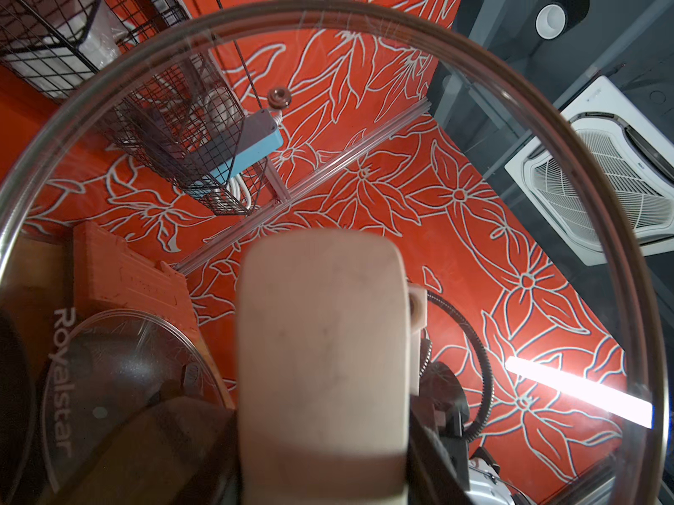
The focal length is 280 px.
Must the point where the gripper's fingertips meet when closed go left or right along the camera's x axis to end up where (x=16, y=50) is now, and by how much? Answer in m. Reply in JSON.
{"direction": "left", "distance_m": 0.203}

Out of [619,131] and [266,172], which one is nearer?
[266,172]

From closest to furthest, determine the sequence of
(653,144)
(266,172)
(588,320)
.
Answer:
1. (266,172)
2. (588,320)
3. (653,144)

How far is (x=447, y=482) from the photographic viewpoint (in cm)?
6.5

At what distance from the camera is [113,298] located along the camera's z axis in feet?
1.493

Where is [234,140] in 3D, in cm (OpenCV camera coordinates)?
(-14.4, -14.8, 38.5)

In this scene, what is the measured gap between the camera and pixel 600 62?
1461 mm

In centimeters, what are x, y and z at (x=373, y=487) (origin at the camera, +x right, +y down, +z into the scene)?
(0.9, 5.5, 7.3)

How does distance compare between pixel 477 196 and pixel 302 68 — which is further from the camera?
pixel 477 196

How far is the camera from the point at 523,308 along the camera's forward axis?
0.795m

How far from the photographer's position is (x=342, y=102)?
0.671 m

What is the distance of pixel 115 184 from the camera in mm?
485

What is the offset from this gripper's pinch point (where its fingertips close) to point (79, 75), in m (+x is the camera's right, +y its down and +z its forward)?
(-0.182, -0.168, 0.095)

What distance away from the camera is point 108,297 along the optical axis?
0.445 meters

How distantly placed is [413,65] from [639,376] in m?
0.787

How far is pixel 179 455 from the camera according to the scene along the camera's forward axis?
0.073 metres

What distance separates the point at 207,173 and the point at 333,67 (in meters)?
0.351

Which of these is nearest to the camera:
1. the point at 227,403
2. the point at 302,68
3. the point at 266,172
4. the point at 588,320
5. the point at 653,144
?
the point at 302,68

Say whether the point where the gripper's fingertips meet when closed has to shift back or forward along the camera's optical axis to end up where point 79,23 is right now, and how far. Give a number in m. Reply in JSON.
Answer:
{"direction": "forward", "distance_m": 0.084}

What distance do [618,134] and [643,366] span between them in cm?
198.5

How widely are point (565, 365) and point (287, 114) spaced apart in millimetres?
903

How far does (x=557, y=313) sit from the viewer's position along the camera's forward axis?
2.583 feet

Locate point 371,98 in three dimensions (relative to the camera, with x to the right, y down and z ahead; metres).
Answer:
(0.088, -0.376, 0.729)

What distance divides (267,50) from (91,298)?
1.504 feet

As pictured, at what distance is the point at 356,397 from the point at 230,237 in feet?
2.825

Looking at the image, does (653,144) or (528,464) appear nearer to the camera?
(528,464)

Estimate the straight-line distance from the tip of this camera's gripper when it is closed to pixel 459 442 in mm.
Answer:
180
